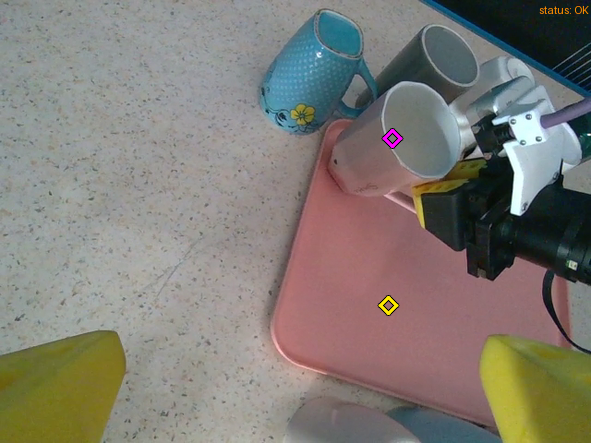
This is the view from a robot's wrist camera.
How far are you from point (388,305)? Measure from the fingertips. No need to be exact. The fingertips are 289 millimeters from point (388,305).
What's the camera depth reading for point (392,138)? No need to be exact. Somewhere near 295 millimeters.
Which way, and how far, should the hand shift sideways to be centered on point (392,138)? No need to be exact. 75 millimeters to the right or so.
